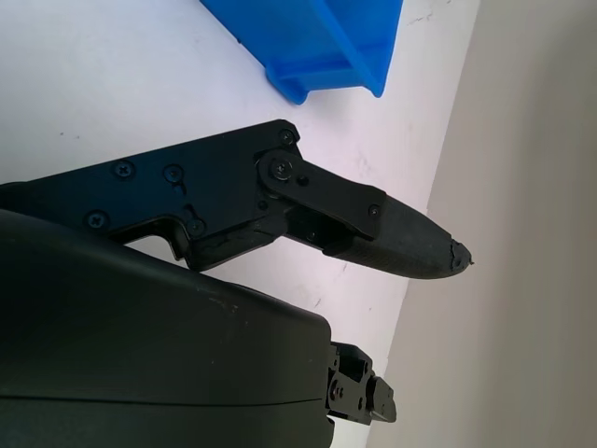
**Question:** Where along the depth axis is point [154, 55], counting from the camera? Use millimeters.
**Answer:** I'd say 185 millimeters.

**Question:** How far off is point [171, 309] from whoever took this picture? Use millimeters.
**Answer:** Around 60 millimeters.

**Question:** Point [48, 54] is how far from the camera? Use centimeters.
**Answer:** Around 14.9 centimeters.

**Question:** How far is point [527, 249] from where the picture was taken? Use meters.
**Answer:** I'd say 0.489 meters.

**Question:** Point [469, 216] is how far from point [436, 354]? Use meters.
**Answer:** About 0.203 meters.

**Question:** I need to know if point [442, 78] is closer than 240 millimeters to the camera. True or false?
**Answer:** false

